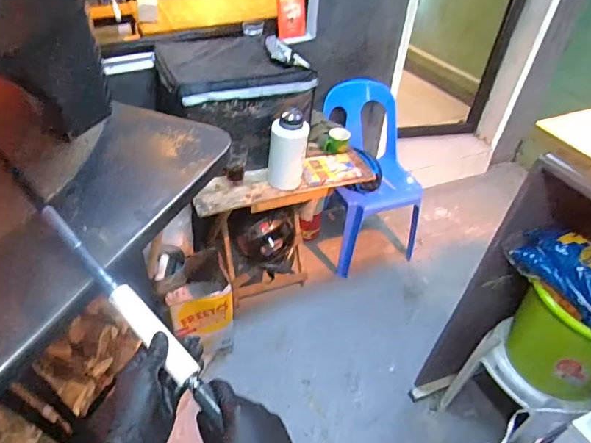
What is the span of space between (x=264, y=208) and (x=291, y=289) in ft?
2.138

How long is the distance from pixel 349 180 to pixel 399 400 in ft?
2.853

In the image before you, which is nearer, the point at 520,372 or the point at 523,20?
the point at 520,372

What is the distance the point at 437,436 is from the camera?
64.20 inches

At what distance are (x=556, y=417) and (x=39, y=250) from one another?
4.406ft

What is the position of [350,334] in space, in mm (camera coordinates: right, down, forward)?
(229, 499, 1928)

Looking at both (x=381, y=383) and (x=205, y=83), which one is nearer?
(x=205, y=83)

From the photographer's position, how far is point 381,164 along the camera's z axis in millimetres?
2189

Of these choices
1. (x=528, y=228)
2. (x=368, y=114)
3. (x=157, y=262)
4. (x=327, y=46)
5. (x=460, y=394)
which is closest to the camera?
(x=528, y=228)

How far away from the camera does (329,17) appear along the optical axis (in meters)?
1.792

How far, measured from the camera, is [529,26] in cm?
239.7

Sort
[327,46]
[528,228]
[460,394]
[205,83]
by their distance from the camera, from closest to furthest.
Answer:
[528,228], [205,83], [460,394], [327,46]

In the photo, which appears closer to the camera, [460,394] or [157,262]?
[157,262]

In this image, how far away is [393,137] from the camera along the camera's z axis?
7.059ft

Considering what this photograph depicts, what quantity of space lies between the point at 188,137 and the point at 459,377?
131.5cm

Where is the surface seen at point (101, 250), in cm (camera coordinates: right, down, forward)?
(-29.1, 4.4, 60.6)

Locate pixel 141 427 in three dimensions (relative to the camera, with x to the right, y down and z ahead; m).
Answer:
(-0.162, 0.216, 0.429)

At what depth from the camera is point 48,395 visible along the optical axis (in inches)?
40.46

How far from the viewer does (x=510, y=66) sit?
255.5 centimetres

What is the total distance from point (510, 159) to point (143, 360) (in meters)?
2.622

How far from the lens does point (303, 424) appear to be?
5.255 feet

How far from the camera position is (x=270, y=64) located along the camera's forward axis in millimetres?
1512

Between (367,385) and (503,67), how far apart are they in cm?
193.6
